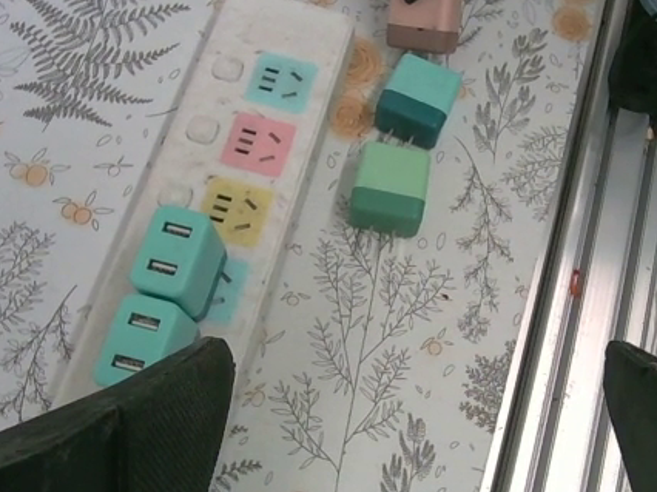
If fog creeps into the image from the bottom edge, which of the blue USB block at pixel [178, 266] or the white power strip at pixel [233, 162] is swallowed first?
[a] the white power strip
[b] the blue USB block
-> b
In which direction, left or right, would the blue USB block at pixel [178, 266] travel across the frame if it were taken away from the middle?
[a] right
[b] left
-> b
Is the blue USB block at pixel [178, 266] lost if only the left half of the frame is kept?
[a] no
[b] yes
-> a
